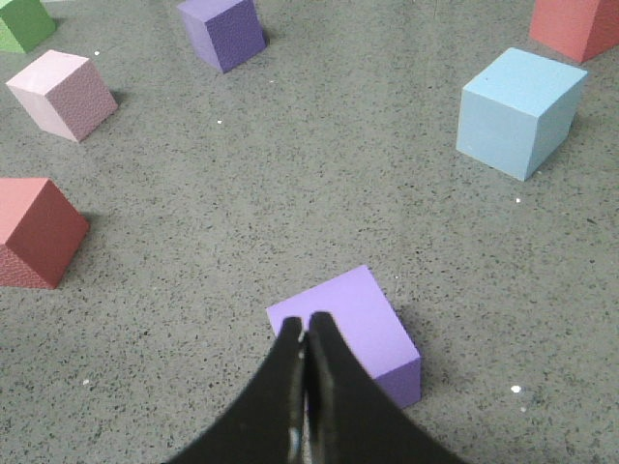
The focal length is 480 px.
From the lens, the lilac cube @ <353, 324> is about 0.24 metres away.
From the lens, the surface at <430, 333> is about 0.30 metres away.
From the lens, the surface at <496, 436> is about 0.26 metres away.
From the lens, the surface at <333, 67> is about 0.49 metres away.
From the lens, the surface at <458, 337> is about 0.29 metres away.
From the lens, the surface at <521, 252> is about 0.32 metres away.
